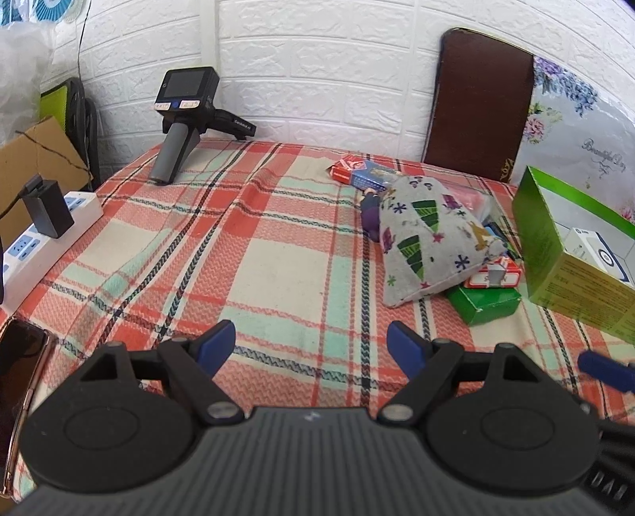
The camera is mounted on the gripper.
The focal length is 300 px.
> Distance of the printed pouch @ [424, 237] from the lens? (Unit: millimeters)
218 millimetres
> Distance of the plaid tablecloth @ [277, 254] from the lens? (Unit: millimeters)
267 millimetres
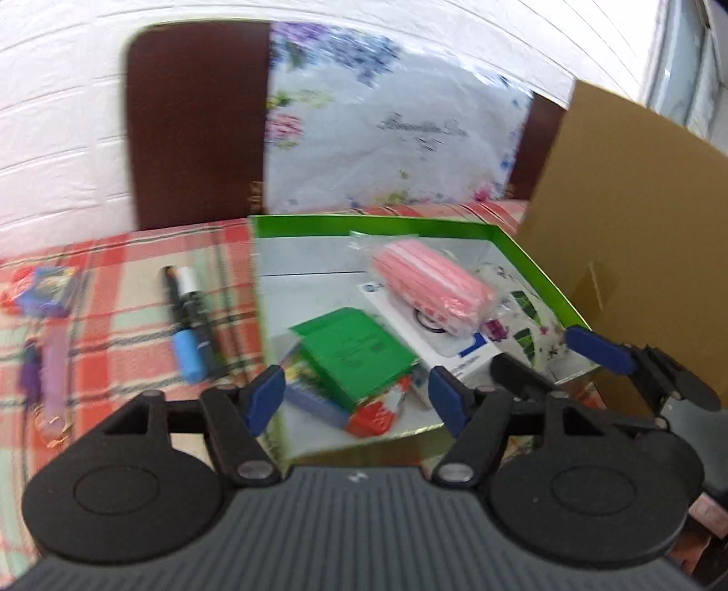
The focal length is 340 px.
> Distance of the spot at [435, 228] from the lens? (Unit: millimeters)
346 millimetres
> Distance of the plaid cloth @ [123, 318] from the lens? (Unit: millimeters)
250 millimetres
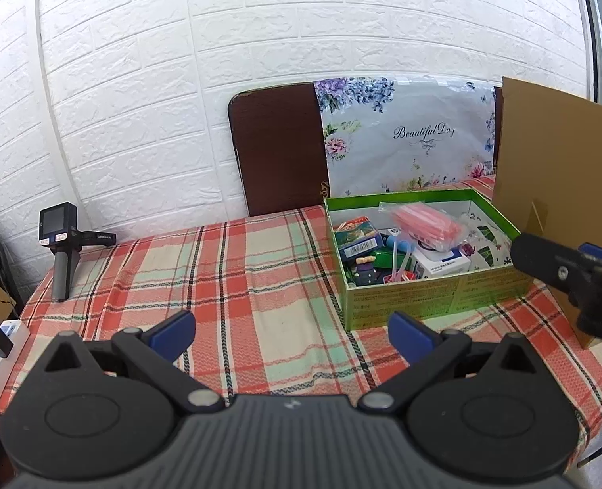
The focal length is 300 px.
> Distance of the plaid tablecloth @ [239, 286] from the lens? (Unit: millimeters)
415 millimetres
> Distance of the green cardboard box @ [437, 302] from the lens? (Unit: millimeters)
312 millimetres
